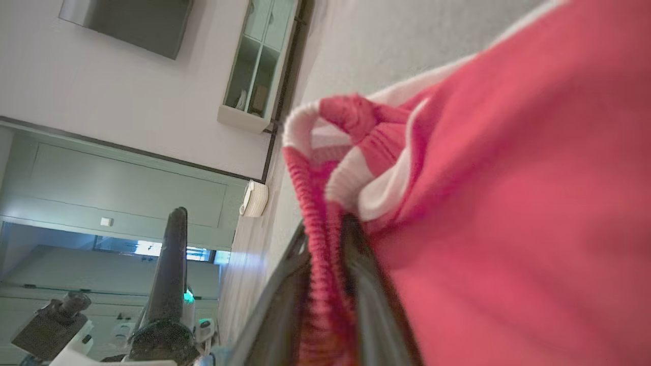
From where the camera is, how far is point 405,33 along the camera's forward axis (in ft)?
0.633

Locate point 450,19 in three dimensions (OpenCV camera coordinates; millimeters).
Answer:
(75, -111, 147)

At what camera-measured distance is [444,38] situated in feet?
0.485

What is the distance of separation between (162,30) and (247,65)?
0.587m

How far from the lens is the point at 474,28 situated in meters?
0.129

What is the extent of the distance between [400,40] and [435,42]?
52mm

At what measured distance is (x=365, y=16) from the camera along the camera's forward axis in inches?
11.32

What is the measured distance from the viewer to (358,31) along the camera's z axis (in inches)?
11.61

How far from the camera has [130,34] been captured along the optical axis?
5.230ft

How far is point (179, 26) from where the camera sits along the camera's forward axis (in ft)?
5.527

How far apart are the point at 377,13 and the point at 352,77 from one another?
0.067 metres

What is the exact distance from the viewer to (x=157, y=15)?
1637 millimetres

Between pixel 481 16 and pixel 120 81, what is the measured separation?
2273 millimetres

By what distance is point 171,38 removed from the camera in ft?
5.509

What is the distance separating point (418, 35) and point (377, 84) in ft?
0.162

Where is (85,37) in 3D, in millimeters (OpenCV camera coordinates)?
(-1617, -1116, 1585)

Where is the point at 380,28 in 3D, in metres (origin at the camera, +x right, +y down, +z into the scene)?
(0.052, -0.169, 0.238)
